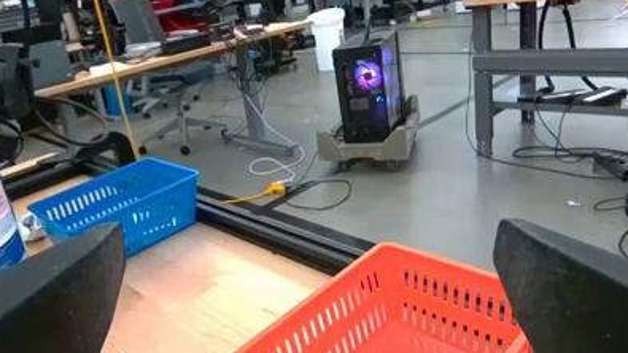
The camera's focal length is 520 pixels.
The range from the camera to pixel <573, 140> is 8.6 feet.
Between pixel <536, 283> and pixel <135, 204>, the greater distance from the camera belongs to pixel <135, 204>.
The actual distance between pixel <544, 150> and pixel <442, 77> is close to 4.9 feet.
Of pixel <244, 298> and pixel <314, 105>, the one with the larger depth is pixel <314, 105>.
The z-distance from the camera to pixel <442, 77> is 12.8 feet.
